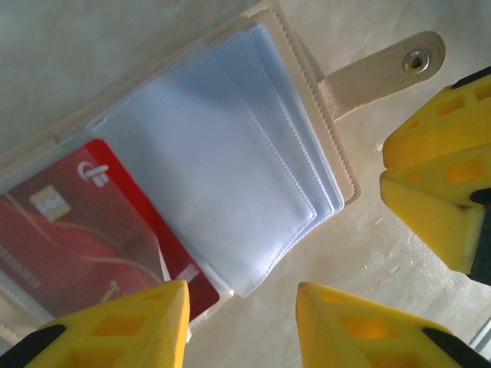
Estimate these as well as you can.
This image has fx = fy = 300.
Best lateral move for the gripper to clear the card holder at (185, 133): right.
Relative to the red credit card, the gripper is on the right.
Sliding the card holder at (185, 133) over to the red credit card would move it in the image in this vertical direction: down.
